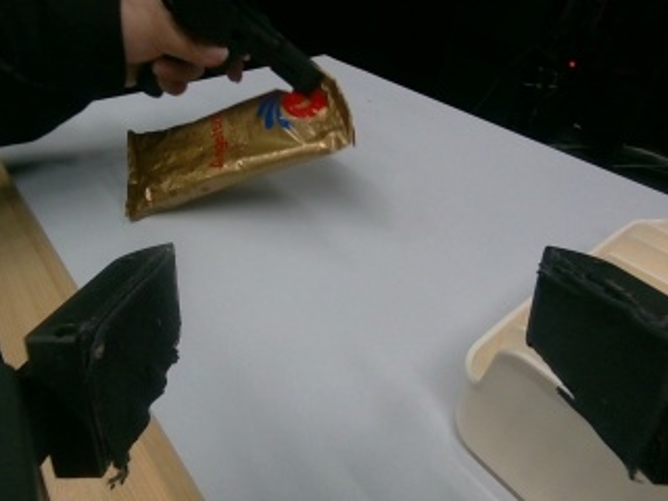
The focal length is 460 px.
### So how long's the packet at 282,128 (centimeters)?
19.5

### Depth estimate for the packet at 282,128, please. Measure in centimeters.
36.9

